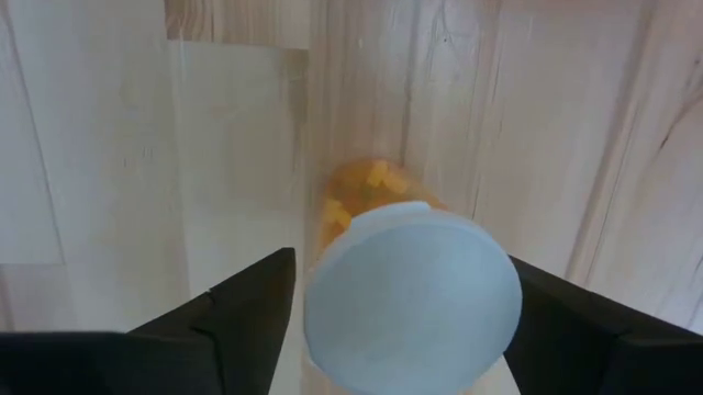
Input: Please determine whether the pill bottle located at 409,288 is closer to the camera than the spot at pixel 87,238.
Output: yes
